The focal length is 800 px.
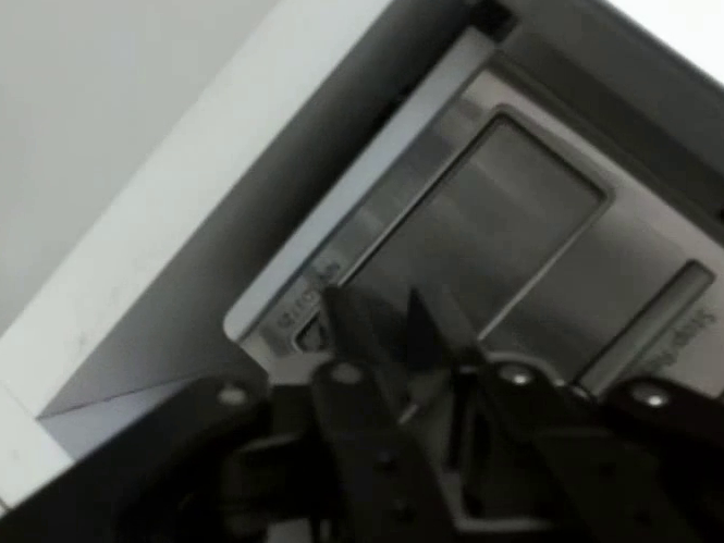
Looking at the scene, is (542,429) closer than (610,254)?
Yes

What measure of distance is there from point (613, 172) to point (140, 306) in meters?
0.105

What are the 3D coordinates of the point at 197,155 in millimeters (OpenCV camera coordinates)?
(-36, -26, 171)

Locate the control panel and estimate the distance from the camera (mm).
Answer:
(625, 292), 174 mm

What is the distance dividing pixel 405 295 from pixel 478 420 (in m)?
0.052

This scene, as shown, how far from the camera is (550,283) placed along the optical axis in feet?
0.576

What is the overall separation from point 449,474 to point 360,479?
5.2 cm

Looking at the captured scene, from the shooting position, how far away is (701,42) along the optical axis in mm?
138

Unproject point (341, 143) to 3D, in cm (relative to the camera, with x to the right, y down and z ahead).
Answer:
(-0.6, -3.3, 20.7)

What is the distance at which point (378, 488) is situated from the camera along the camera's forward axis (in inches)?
3.71

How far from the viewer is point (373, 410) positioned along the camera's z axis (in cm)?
11.8

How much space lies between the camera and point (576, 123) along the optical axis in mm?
176

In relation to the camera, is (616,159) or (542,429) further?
(616,159)

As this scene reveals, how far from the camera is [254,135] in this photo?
6.69 inches

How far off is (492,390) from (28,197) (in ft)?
1.648

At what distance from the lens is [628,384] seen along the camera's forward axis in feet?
0.428

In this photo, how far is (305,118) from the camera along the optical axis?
17.6 cm

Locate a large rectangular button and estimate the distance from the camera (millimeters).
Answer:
(485, 211), 177 millimeters

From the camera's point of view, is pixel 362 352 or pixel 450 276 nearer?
pixel 362 352
